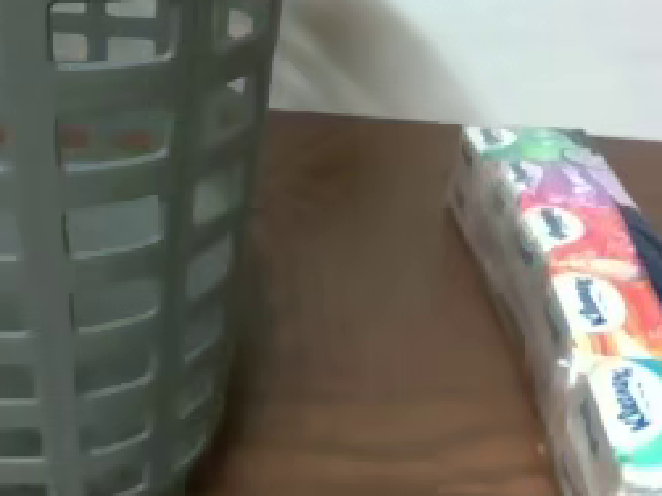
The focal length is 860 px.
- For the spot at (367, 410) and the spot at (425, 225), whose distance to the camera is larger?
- The spot at (425, 225) sits farther back.
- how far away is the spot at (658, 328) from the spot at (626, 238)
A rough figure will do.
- Around 0.06 meters.
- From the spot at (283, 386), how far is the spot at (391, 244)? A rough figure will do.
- Around 0.13 meters, point to point.
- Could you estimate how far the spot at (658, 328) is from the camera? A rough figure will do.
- Looks like 0.32 meters.
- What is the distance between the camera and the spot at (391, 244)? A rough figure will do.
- Looks like 0.47 meters.
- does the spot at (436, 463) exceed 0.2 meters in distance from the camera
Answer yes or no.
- Yes.
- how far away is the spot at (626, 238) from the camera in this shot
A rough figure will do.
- Estimated at 0.37 meters.
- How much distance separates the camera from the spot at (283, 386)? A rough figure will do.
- Looks like 0.36 meters.
